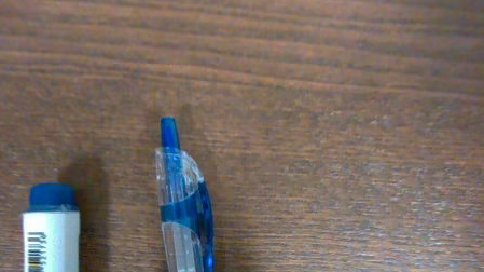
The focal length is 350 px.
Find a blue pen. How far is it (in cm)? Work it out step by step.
Position in the image: (184, 195)
Edge pixels: (166, 252), (212, 247)
Size in the image = sqrt((212 - 166)^2 + (252 - 247)^2) = 46 px
True size ≈ 1.5 cm
Depth = focal length * true size / size in the image = 350 * 1.5 / 46 = 11.4 cm
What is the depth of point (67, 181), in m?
0.118
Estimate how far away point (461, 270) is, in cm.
11.9
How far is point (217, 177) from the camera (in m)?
0.119
